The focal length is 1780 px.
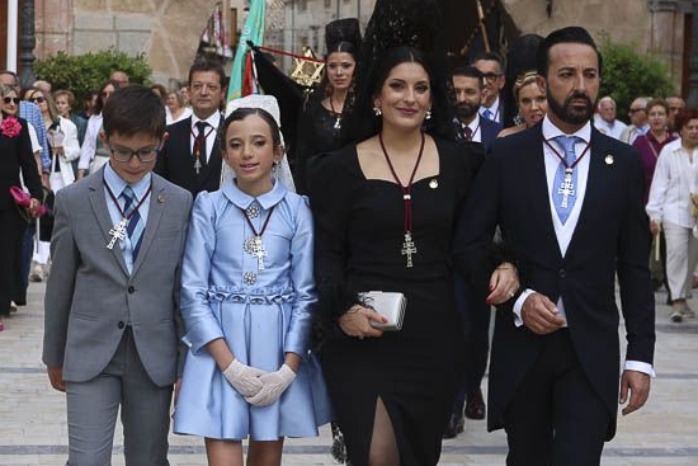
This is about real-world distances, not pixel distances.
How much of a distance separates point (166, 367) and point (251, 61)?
3.07 m

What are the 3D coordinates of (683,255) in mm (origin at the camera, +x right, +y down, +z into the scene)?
(2791, 191, 14855)

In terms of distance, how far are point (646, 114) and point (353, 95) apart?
11.3 metres

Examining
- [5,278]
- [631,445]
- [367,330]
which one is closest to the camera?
[367,330]

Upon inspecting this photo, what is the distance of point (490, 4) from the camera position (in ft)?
90.6

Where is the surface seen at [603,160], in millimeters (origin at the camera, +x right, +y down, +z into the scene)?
(800, -227, 5599)

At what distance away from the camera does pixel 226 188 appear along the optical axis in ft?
18.8

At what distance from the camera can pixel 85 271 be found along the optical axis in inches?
229

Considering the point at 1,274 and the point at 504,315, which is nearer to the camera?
the point at 504,315

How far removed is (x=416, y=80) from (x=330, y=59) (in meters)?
2.27

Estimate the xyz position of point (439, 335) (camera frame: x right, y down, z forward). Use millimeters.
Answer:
(279, 316, 5478)

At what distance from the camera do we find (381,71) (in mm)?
5619

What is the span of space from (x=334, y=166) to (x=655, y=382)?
20.0ft

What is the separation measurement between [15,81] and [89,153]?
2942 mm

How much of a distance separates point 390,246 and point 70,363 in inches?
44.0

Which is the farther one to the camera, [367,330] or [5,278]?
[5,278]

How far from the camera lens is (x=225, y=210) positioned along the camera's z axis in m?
5.67

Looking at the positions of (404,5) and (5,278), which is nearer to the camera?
(404,5)

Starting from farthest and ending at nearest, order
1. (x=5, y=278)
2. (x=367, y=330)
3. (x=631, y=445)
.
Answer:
(x=5, y=278), (x=631, y=445), (x=367, y=330)

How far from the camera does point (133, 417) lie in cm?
586

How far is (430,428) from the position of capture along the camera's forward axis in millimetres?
5514

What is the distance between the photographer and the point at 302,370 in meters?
5.66

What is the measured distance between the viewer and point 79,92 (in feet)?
79.2
